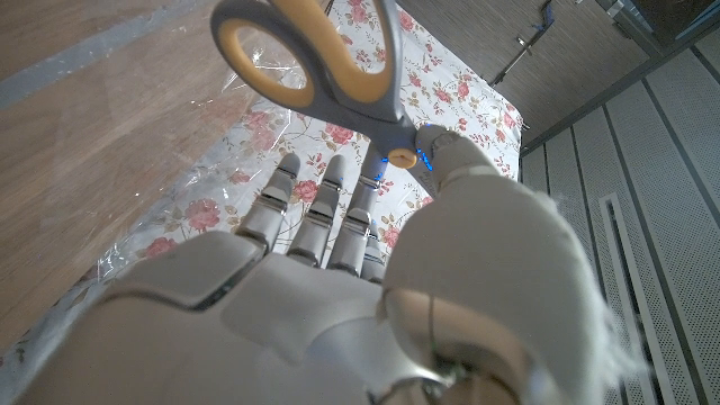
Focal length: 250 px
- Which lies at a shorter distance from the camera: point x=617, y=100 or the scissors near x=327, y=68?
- The scissors near x=327, y=68 sits closer.
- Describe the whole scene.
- A robotic hand with metallic-looking fingers holds a pair of grey and yellow-orange scissors. Beneath it is a white covering printed with red and pink flowers, with clear plastic film over a wood-look surface to the left. Perforated grey panels can be seen on the right.
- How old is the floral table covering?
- Can't tell from the photo.
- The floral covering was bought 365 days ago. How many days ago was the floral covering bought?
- 365 days ago.
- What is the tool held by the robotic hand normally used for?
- Cutting things such as paper.
